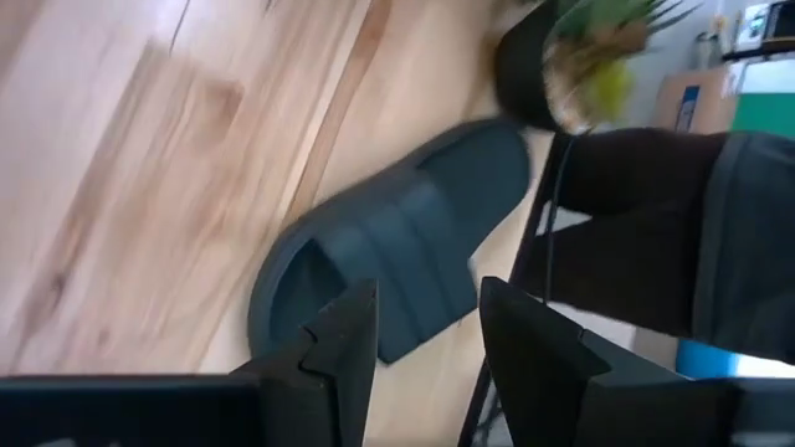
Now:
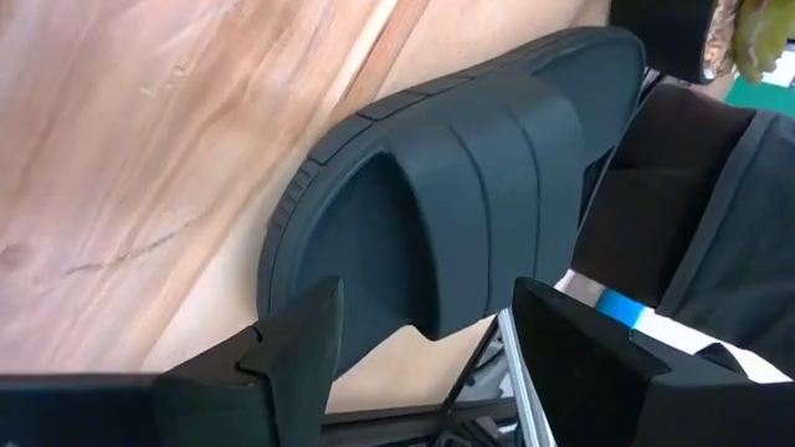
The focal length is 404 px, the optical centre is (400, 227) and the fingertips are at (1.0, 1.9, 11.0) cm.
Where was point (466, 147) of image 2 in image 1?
[364, 226]
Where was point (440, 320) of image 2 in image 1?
[384, 350]
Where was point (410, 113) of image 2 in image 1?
[328, 211]
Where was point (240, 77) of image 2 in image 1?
[219, 213]
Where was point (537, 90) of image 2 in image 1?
[411, 179]
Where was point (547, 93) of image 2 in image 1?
[416, 181]
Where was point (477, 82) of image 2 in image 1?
[371, 182]
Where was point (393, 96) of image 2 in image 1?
[321, 202]
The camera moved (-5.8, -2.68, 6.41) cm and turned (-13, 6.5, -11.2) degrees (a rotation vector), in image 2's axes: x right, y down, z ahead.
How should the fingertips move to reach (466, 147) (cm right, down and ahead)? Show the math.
Same point in image 1: (364, 226)
Lens distortion: small
With the camera's turn undone = (364, 226) rotated by (13, -6.5, 11.2) degrees = (326, 120)
Shift in x = 326 − 466 = -140 px
Pixels from centre = 326 − 400 = -74 px
Depth = (focal length × move right − pixels from centre × move ahead) ÷ shift = (404 × (-5.8) − (-74) × 6.41) ÷ (-140) = (-2343.2 − (-474.34)) ÷ (-140) = -1868.86 ÷ (-140) = 13.3 cm
Right of the camera = (x − centre x) × depth ÷ focal length = (466 − 400) × 13.3 ÷ 404 = 2.2 cm
Down from the camera = (y − centre y) × depth ÷ focal length = (147 − 227) × 13.3 ÷ 404 = -2.6 cm
From the fingertips = (right, down, depth) − fingertips = (2.2, -2.6, 13.3) − (1.0, 1.9, 11.0) = (1.2, -4.5, 2.3) cm
Is that point where the fingertips would close? no
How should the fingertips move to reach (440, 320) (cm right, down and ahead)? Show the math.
Same point in image 1: (384, 350)
Lens distortion: small
With the camera's turn undone = (384, 350) rotated by (13, -6.5, 11.2) degrees = (325, 247)
Shift in x = 325 − 440 = -115 px
Pixels from centre = 325 − 400 = -75 px
Depth = (focal length × move right − pixels from centre × move ahead) ÷ shift = (404 × (-5.8) − (-75) × 6.41) ÷ (-115) = (-2343.2 − (-480.75)) ÷ (-115) = -1862.45 ÷ (-115) = 16.2 cm
Right of the camera = (x − centre x) × depth ÷ focal length = (440 − 400) × 16.2 ÷ 404 = 1.6 cm
Down from the camera = (y − centre y) × depth ÷ focal length = (320 − 227) × 16.2 ÷ 404 = 3.7 cm
From the fingertips = (right, down, depth) − fingertips = (1.6, 3.7, 16.2) − (1.0, 1.9, 11.0) = (0.6, 1.8, 5.2) cm
Is that point where the fingertips would close? no
